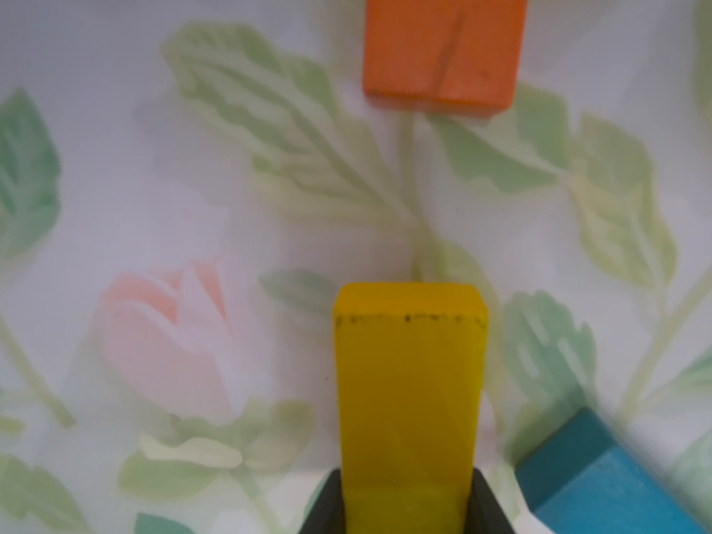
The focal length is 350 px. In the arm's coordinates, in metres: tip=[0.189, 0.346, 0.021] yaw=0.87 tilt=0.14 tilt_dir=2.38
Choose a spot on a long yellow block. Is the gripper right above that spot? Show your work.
Long yellow block: pixel (409, 377)
Where the gripper would land: (408, 474)
Offset right in the image ≈ -0.001 m
Offset up in the image ≈ 0.037 m
Image right, in the arm's axes = (cos(yaw), sin(yaw)) = (cos(0.87), sin(0.87)) = (0.645, 0.764)
Image up, in the arm's axes = (-sin(yaw), cos(yaw)) = (-0.764, 0.645)
Move = offset right × image right + offset up × image up = -0.001 × (0.645, 0.764) + 0.037 × (-0.764, 0.645) = (-0.029, 0.023) m
Target = tip + move = (0.189, 0.346) + (-0.029, 0.023) = (0.160, 0.369) m
Distance to move = √((-0.029)² + 0.023²) = 0.037 m
Lined up (within 0.02 m)? 0.037 ≥ 0.02, so no
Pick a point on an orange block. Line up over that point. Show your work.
Orange block: pixel (445, 32)
Where the gripper would land: (408, 474)
Offset right in the image ≈ 0.005 m
Offset up in the image ≈ 0.096 m
Image right, in the arm's axes = (cos(yaw), sin(yaw)) = (cos(0.87), sin(0.87)) = (0.645, 0.764)
Image up, in the arm's axes = (-sin(yaw), cos(yaw)) = (-0.764, 0.645)
Move = offset right × image right + offset up × image up = 0.005 × (0.645, 0.764) + 0.096 × (-0.764, 0.645) = (-0.070, 0.066) m
Target = tip + move = (0.189, 0.346) + (-0.070, 0.066) = (0.119, 0.412) m
Distance to move = √((-0.070)² + 0.066²) = 0.096 m
Lined up before moving (within 0.02 m)? 0.096 ≥ 0.02, so no
